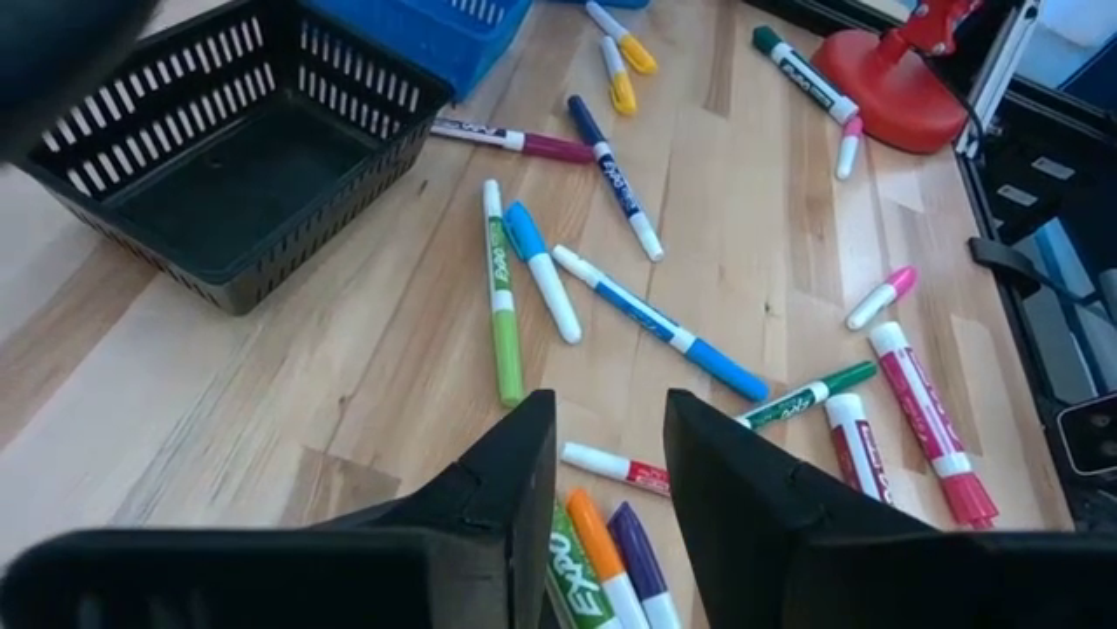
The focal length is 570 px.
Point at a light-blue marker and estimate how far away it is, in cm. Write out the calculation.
Pixel: (700, 352)
Edge pixels: (551, 252), (765, 397)
Apparent size = √((765 - 551)² + (397 - 252)²) = 258 px
Physical size ≈ 13.7 cm
Depth = focal length · physical size / apparent size = 570 · 13.7 / 258 = 30.3 cm
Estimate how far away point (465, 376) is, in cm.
26.1
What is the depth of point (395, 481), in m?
0.227
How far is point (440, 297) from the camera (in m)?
0.279
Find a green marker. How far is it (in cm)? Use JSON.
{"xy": [812, 393], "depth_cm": 30.4}
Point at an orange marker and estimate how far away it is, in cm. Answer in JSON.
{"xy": [587, 521], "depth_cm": 23.0}
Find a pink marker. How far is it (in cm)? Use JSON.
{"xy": [897, 285], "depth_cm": 37.6}
